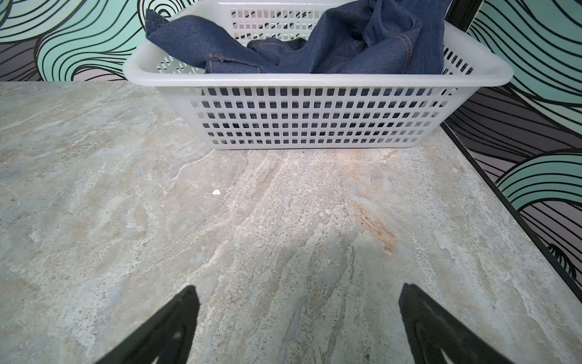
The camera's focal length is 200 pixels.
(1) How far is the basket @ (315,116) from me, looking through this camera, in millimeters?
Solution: 212 mm
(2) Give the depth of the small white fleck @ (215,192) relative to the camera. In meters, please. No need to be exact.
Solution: 0.22 m
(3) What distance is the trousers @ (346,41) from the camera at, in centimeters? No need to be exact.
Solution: 29 cm
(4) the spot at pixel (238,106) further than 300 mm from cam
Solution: no
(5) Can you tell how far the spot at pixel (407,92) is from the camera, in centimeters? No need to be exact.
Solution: 19 cm
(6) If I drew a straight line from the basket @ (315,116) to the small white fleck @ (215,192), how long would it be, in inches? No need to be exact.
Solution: 5 in
